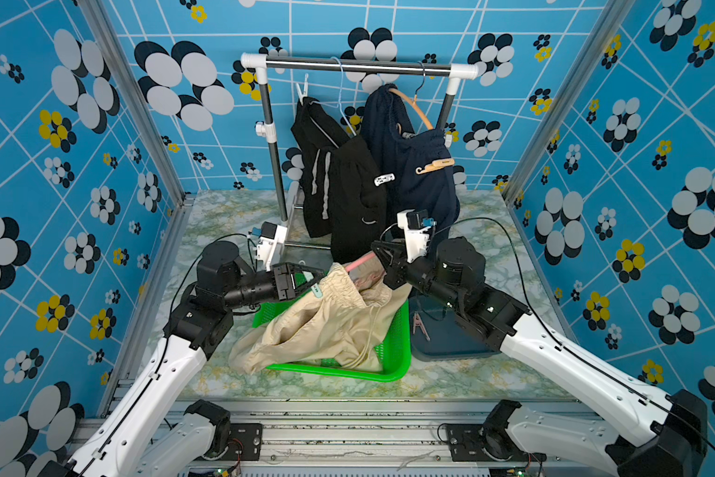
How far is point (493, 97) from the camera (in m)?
0.970
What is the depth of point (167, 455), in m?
0.531
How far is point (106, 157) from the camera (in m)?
0.876
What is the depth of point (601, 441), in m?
0.487
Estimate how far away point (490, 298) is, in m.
0.544
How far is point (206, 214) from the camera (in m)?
1.184
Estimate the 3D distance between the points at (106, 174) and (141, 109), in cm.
22.2
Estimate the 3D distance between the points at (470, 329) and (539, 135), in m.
0.802
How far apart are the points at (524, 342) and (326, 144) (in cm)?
59.9
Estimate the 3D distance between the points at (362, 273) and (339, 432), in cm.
36.0
